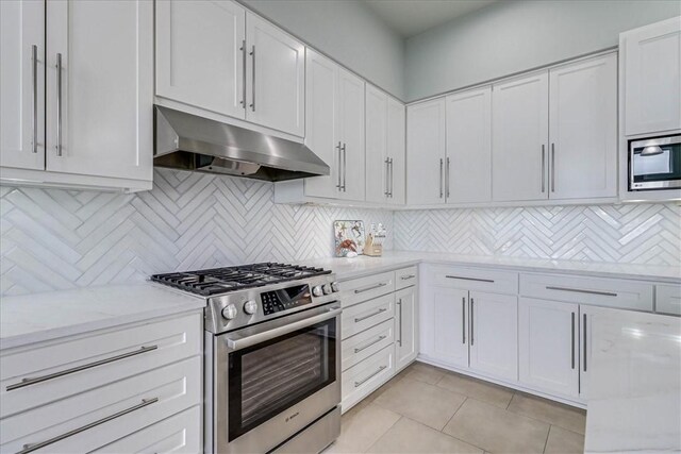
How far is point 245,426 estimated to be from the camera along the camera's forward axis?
1.47 metres

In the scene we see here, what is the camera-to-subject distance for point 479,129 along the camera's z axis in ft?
9.76

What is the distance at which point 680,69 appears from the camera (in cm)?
212

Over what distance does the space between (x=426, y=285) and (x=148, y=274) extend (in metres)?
2.15

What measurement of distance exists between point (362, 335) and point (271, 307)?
0.94 m

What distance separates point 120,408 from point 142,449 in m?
0.19

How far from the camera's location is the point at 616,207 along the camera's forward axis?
102 inches

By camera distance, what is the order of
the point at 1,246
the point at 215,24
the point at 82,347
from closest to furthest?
the point at 82,347 < the point at 1,246 < the point at 215,24

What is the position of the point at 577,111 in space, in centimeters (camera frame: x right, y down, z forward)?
(179, -88, 253)

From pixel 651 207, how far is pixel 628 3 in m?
1.46

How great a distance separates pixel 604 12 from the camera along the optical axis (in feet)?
7.98

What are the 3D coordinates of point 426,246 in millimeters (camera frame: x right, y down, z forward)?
(923, 206, 3607)

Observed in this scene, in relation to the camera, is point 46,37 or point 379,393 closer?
point 46,37

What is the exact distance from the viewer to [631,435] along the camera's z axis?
0.54m

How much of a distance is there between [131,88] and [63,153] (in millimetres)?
394

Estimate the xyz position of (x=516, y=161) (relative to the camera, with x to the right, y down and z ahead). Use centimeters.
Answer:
(147, -55, 279)

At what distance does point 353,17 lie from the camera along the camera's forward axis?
276cm

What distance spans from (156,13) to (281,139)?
84 cm

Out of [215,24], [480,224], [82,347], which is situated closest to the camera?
[82,347]

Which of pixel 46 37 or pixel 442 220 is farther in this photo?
pixel 442 220

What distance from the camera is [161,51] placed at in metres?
1.54

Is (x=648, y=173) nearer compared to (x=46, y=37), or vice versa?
(x=46, y=37)

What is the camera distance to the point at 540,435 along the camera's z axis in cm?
204
